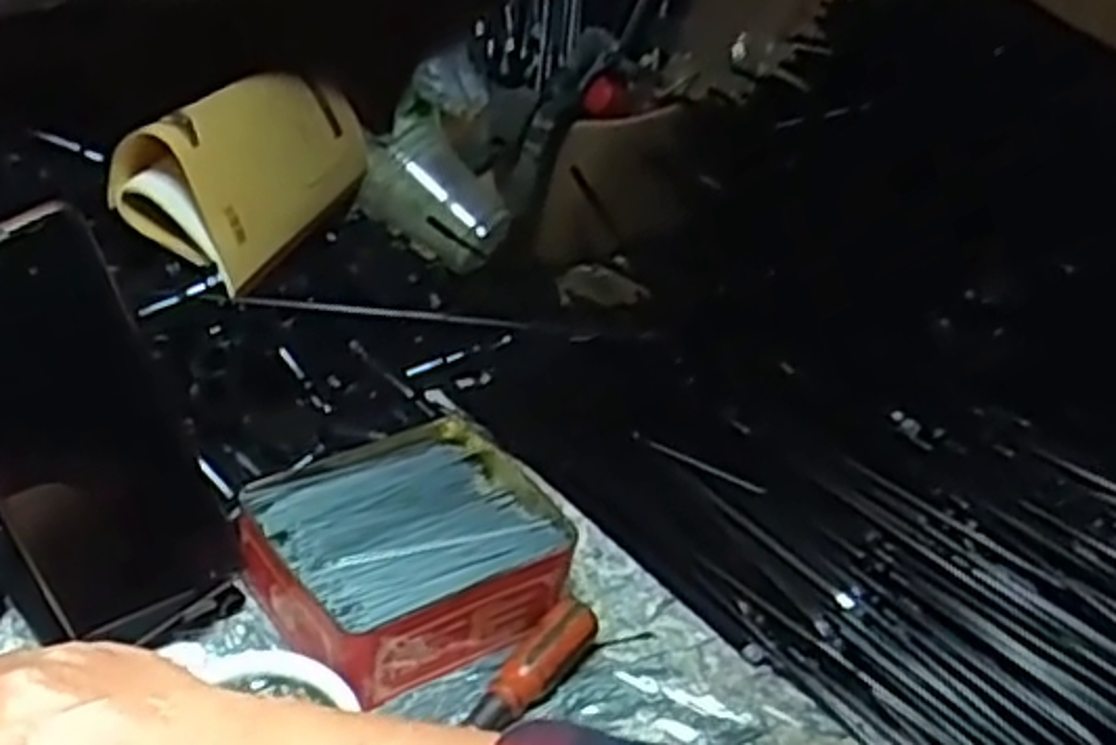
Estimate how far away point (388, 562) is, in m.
0.501
